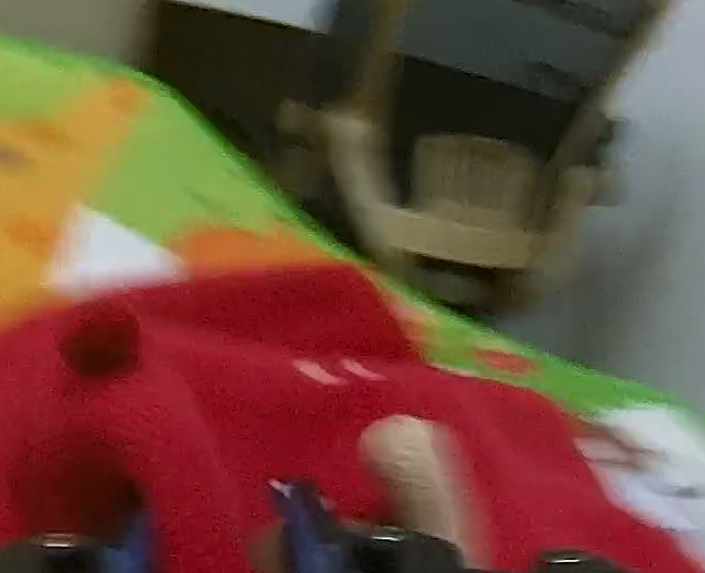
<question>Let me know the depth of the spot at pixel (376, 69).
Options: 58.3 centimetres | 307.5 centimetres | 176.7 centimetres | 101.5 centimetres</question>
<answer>101.5 centimetres</answer>
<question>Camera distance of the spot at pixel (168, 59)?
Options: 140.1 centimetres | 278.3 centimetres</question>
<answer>140.1 centimetres</answer>
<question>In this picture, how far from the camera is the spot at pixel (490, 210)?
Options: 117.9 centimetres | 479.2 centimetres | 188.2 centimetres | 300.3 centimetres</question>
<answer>117.9 centimetres</answer>
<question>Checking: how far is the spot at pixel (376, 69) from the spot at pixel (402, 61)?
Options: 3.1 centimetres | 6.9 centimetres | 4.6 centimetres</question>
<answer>6.9 centimetres</answer>
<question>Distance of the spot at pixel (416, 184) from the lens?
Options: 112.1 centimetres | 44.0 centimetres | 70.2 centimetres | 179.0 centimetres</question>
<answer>112.1 centimetres</answer>
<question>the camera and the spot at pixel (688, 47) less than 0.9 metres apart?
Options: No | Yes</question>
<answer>No</answer>
